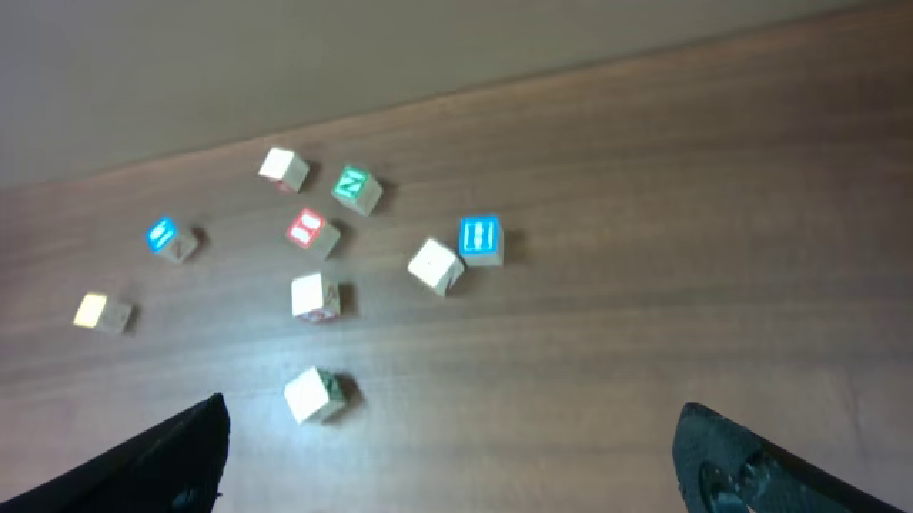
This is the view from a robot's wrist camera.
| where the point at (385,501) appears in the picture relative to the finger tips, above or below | Below. |
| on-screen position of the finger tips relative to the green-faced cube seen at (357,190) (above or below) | Below. |
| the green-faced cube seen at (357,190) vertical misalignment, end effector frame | Down: 4.8 centimeters. |
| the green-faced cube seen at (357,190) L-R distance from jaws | Left: 8.7 centimeters. |
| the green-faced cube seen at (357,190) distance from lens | 41.6 centimeters. |
